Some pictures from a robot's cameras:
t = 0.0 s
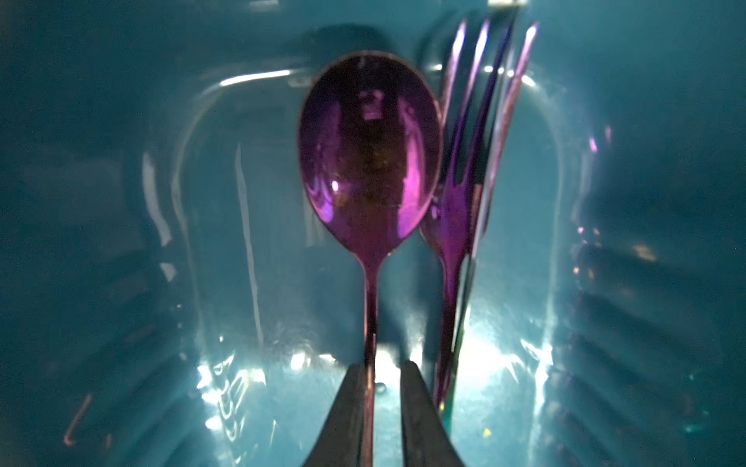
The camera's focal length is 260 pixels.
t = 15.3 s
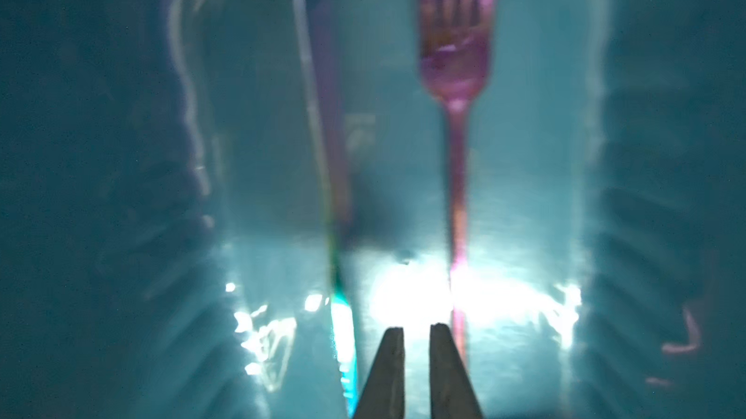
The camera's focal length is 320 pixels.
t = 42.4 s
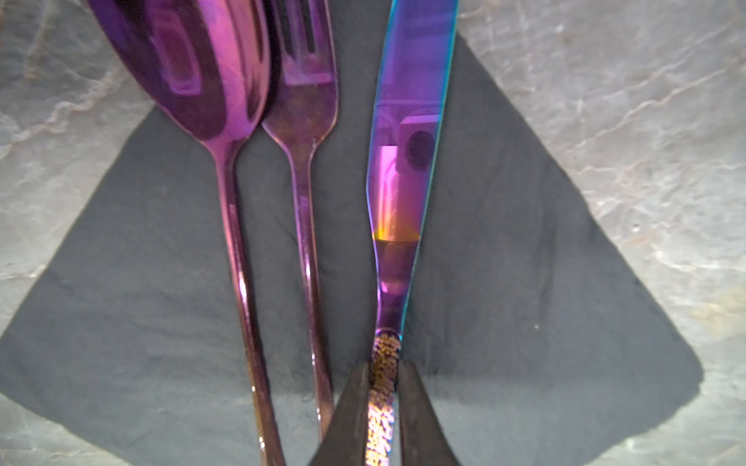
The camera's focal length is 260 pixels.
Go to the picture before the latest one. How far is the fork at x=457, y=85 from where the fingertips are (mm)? About 79 mm
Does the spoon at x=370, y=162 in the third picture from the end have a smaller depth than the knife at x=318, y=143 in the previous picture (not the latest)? Yes
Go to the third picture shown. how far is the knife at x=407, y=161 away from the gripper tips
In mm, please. About 72 mm
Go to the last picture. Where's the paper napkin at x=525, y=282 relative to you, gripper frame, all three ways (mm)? Right by 51 mm, up by 32 mm, forward by 10 mm
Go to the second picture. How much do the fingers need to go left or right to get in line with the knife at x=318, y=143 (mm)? Left by 31 mm
